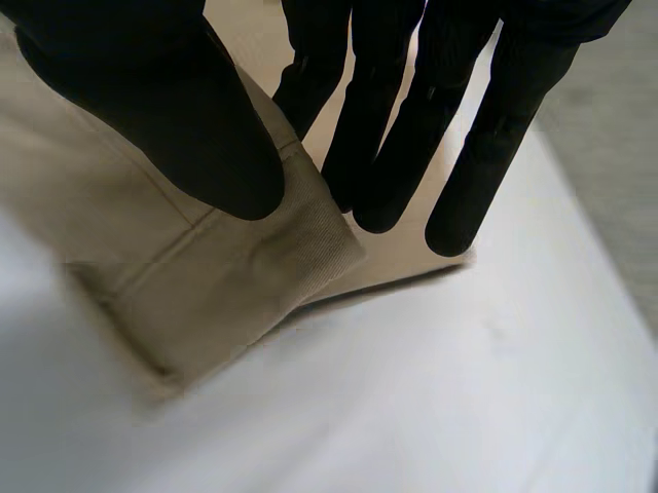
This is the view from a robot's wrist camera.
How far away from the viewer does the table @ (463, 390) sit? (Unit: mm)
~311 mm.
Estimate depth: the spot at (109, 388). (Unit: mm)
~178 mm.
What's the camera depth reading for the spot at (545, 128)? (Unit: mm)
~641 mm.
